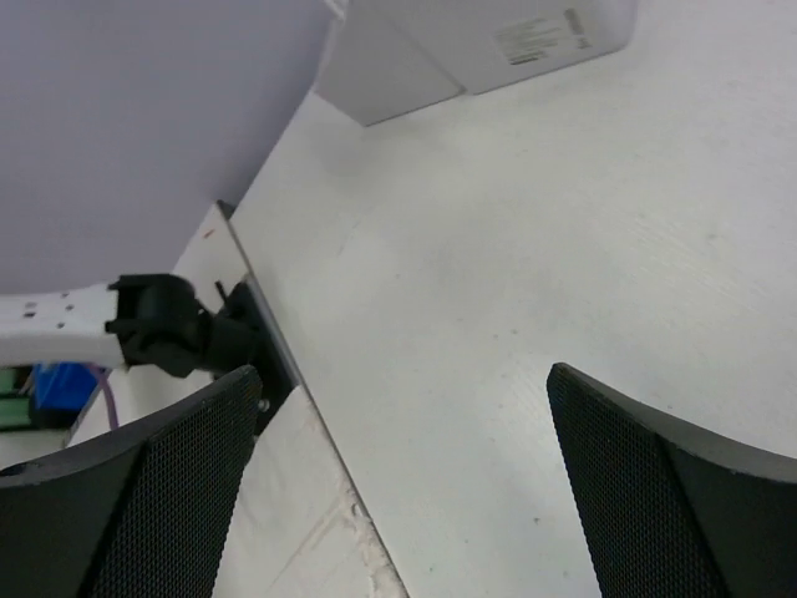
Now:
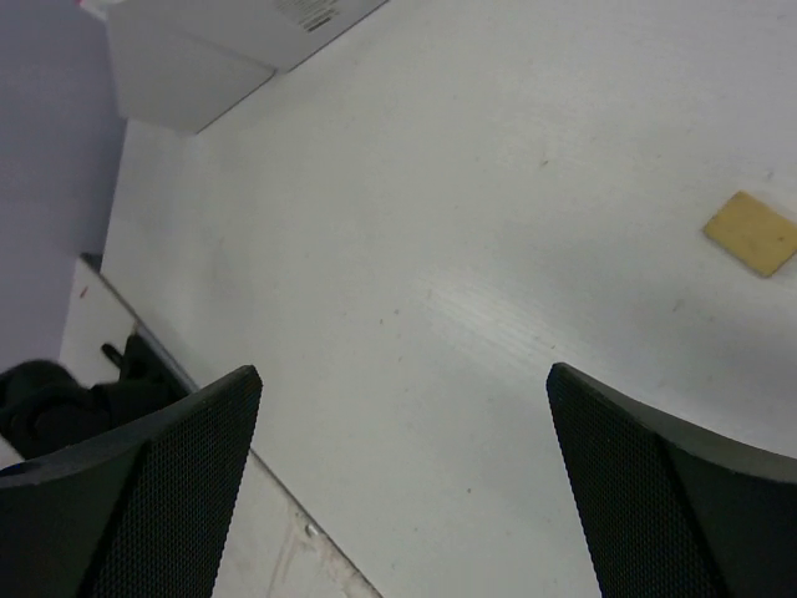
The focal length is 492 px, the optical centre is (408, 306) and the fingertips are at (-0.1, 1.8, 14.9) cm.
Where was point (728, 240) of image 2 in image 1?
out of view
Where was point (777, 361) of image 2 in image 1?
out of view
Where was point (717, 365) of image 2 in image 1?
out of view
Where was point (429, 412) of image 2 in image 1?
[517, 434]
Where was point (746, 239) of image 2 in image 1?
out of view
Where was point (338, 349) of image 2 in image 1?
[442, 349]
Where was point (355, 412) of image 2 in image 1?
[440, 412]
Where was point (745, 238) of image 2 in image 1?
out of view
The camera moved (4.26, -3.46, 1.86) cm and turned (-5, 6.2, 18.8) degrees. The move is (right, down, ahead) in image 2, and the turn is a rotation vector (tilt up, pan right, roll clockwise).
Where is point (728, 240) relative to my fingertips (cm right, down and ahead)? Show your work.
Match in image 1: out of view, so can't triangulate
Depth: about 20.5 cm
Right of the camera: about 13.6 cm
Down from the camera: about -2.8 cm
Offset = (right, down, depth) - fingertips = (13.6, -2.8, 20.5) - (-0.1, 1.8, 14.9) = (13.7, -4.6, 5.6) cm
Is that point where the fingertips would close? no
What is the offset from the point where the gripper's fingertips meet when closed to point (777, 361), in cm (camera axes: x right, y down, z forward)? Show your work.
Match in image 1: out of view, so can't triangulate
Depth: about 20.4 cm
Right of the camera: about 15.6 cm
Down from the camera: about 2.3 cm
Offset = (right, down, depth) - fingertips = (15.6, 2.3, 20.4) - (-0.1, 1.8, 14.9) = (15.7, 0.5, 5.5) cm
Is that point where the fingertips would close? no
